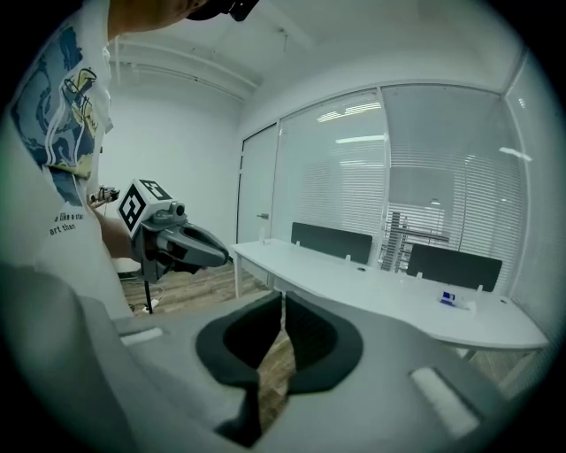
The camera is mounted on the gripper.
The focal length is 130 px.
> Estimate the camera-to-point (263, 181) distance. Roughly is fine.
The depth is 1.82 metres.
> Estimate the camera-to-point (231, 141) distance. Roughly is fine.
The depth is 2.17 metres.
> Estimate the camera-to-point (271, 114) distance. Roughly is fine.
The depth is 1.63 metres.
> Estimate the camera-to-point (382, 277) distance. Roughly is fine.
The depth is 0.75 metres.
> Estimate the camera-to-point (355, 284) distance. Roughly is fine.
The depth is 0.70 metres.
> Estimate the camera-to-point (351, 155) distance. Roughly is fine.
The depth is 1.00 metres.
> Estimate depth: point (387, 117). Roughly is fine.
Around 0.75 metres.
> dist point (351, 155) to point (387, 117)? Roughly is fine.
Close to 0.47 metres.
